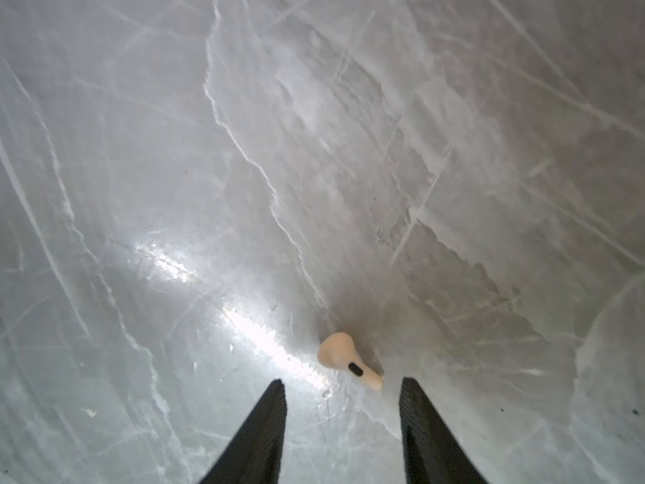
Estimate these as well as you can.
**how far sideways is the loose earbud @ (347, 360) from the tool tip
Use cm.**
0.3 centimetres to the right

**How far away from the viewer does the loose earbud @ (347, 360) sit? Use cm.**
approx. 11.9 centimetres

